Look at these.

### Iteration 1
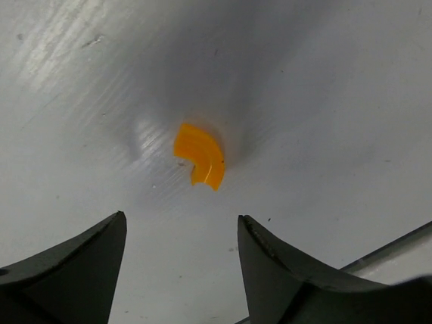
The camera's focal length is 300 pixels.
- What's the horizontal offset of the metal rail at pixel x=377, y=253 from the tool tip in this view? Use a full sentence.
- I need to move sideways to line up with the metal rail at pixel x=377, y=253, and the move is 151 mm right.

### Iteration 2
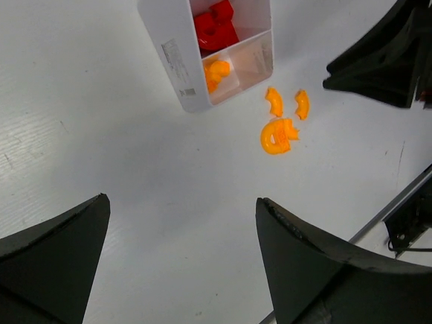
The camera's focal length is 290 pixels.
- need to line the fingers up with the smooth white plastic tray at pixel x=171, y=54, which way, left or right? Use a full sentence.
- To line up with the smooth white plastic tray at pixel x=171, y=54, the gripper must shift left.

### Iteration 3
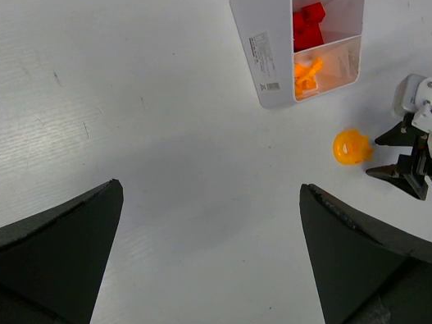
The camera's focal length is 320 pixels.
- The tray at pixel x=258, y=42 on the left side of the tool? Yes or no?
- No

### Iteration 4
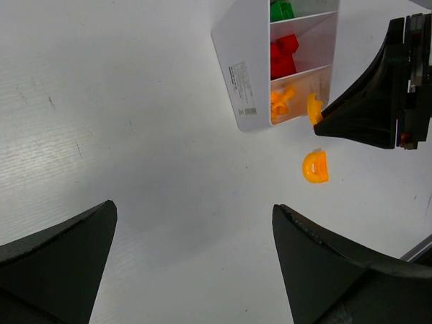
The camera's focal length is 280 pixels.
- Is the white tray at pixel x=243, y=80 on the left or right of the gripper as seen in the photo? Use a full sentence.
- The lateral correction needed for the white tray at pixel x=243, y=80 is to the right.
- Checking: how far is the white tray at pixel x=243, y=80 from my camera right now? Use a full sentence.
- The white tray at pixel x=243, y=80 sits 336 mm from the camera.
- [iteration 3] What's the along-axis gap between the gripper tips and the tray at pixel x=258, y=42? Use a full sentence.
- Depth-wise, along the approach, the tray at pixel x=258, y=42 lies in front of the fingers by 237 mm.
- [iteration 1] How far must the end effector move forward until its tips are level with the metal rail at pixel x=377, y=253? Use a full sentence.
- Projected onto the approach axis, the distance from the fingertips to the metal rail at pixel x=377, y=253 comes to 25 mm.
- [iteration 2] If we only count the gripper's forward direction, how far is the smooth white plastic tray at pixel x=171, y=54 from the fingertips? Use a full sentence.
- Ignoring sideways offset, the smooth white plastic tray at pixel x=171, y=54 is ahead of the fingertips along the gripper's pointing direction by 217 mm.
